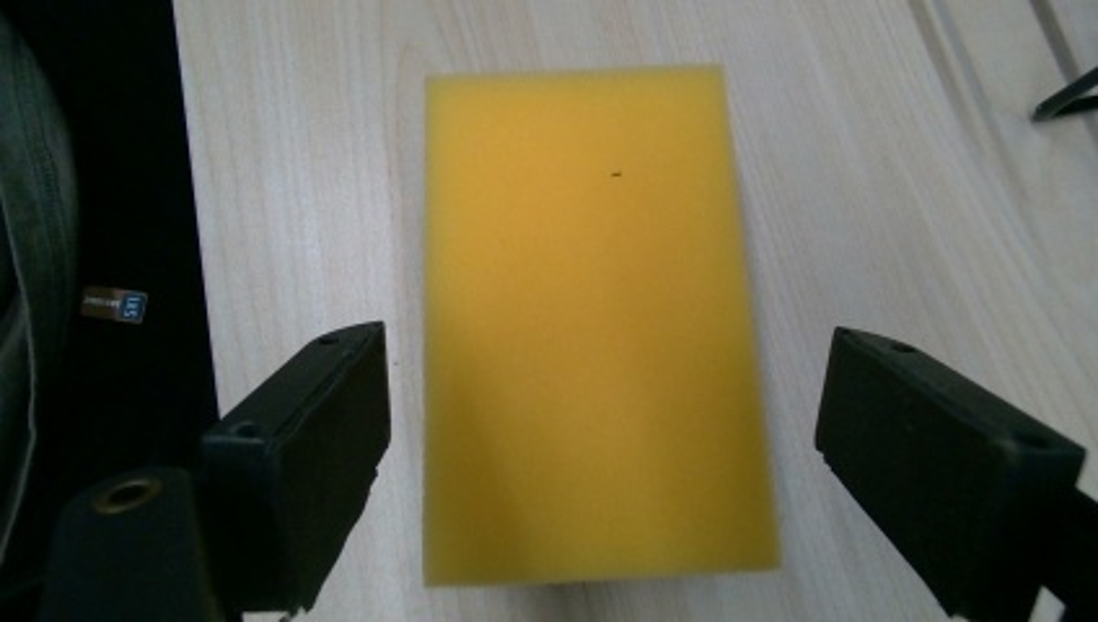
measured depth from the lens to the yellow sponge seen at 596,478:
11.1 cm
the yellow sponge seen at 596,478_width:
6.8 cm
